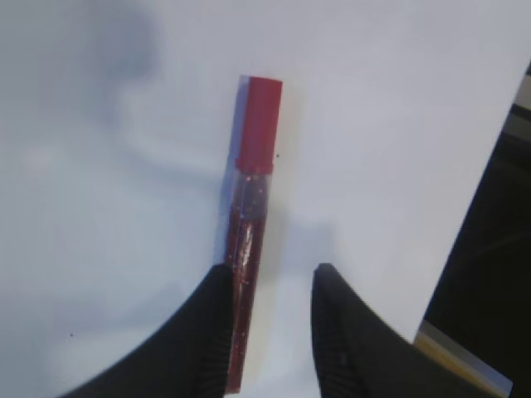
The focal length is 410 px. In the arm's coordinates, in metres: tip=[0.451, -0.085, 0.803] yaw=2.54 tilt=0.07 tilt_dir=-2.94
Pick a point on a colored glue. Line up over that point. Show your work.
Colored glue: pixel (250, 215)
Spot straight below the gripper: (268, 240)
Gap right in the image ≈ -0.007 m
Gap up in the image ≈ 0.011 m
Image right, in the arm's axes = (cos(yaw), sin(yaw)) = (cos(2.54), sin(2.54)) = (-0.824, 0.566)
Image up, in the arm's axes = (-sin(yaw), cos(yaw)) = (-0.566, -0.824)
Move = gap right · image right + gap up · image up = -0.007 · (-0.824, 0.566) + 0.011 · (-0.566, -0.824) = (0.000, -0.013) m
New position = tip + move = (0.451, -0.085) + (0.000, -0.013) = (0.451, -0.098) m
Distance to move = √(0.000² + (-0.013)²) = 0.013 m
Lined up already (within 0.02 m)? 0.013 < 0.02, so yes
